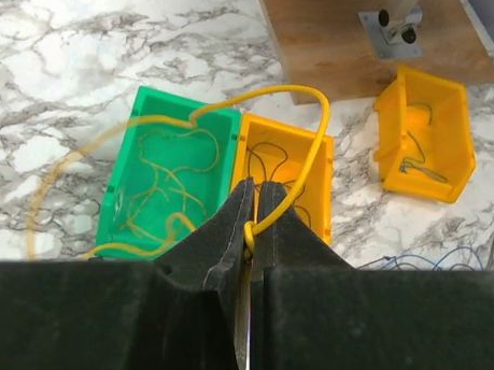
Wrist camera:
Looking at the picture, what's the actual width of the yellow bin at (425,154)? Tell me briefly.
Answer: 0.130 m or so.
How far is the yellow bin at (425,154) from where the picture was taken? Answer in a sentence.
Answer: It's about 0.667 m away.
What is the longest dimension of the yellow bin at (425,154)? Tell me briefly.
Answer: close to 0.185 m
